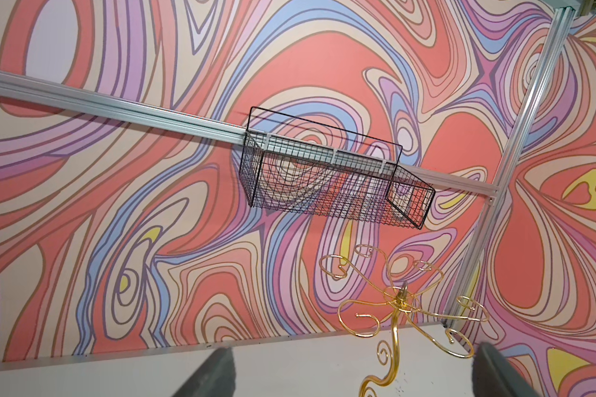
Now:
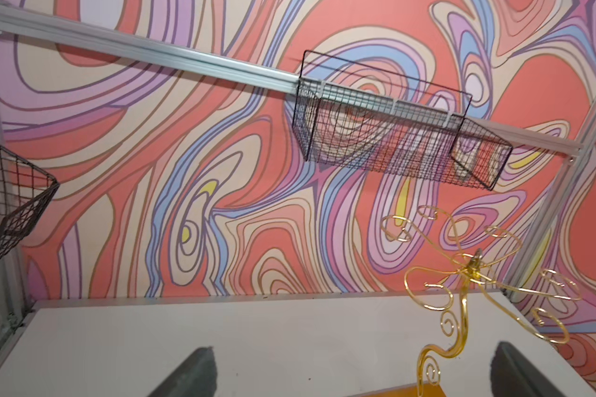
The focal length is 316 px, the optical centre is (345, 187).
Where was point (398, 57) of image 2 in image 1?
[337, 113]
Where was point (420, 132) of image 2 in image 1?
[360, 178]
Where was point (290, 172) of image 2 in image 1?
[237, 217]
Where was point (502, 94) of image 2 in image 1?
[429, 144]
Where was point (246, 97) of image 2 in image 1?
[194, 146]
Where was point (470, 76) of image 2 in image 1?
[400, 129]
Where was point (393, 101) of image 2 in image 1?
[334, 151]
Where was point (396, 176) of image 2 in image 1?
[339, 219]
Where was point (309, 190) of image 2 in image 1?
[255, 234]
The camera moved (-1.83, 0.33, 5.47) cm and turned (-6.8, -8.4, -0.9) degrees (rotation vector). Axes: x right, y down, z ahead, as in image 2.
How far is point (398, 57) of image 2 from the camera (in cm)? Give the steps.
In image 1: (337, 113)
Lens distortion: small, but non-square pixels can throw off triangulation
Depth ≈ 63.9 cm
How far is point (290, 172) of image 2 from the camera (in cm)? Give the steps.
In image 1: (237, 217)
Lens distortion: small
Without the rotation = (237, 217) rotated by (6.8, 8.4, 0.9) degrees = (287, 178)
Disparity in y = 178 - 172 = 6 px, too small to triangulate
Depth ≈ 66.2 cm
